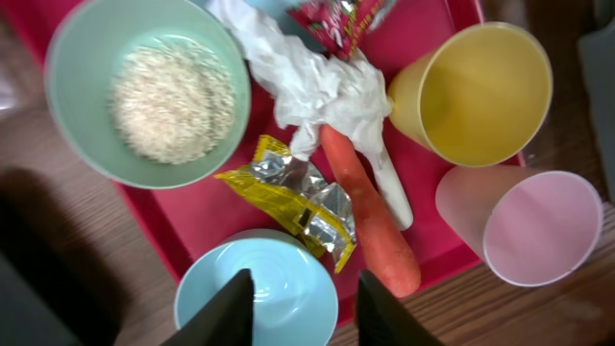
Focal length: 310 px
- Please say if the spoon at pixel (389,183) is on the left or right of the tool.
- right
- In gripper-forward terms, how far away is the spoon at pixel (389,183) from the tips, in centimeters?
- 15.1cm
